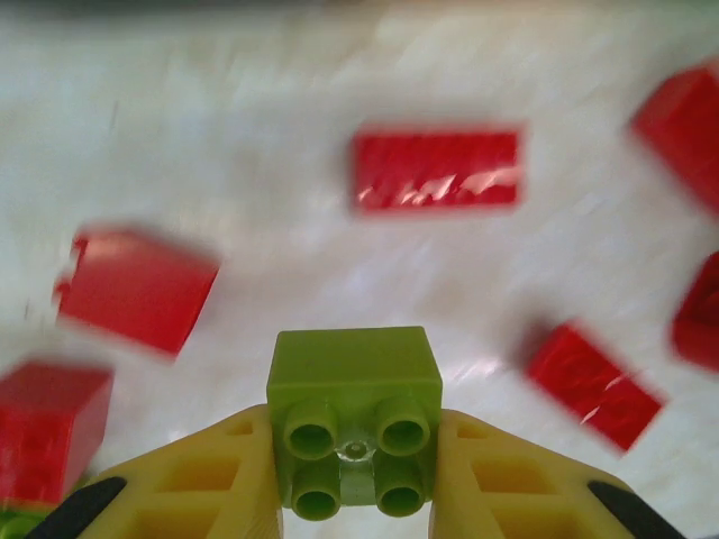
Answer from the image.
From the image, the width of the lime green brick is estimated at 3.1 centimetres.
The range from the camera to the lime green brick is 8.0 centimetres.
